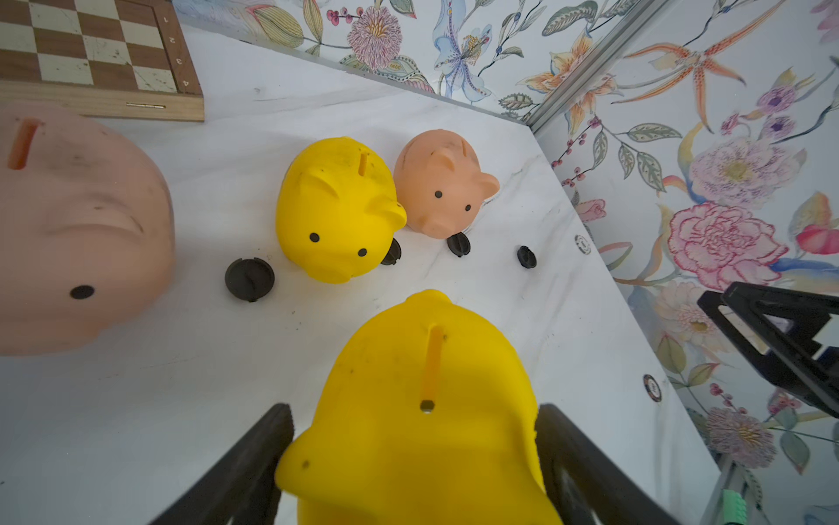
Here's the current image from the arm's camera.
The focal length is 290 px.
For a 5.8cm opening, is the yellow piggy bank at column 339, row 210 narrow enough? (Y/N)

N

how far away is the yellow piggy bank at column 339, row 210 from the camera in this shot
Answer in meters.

It's roughly 0.207m from the lens.

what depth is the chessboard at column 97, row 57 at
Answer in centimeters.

Approximately 23.1cm.

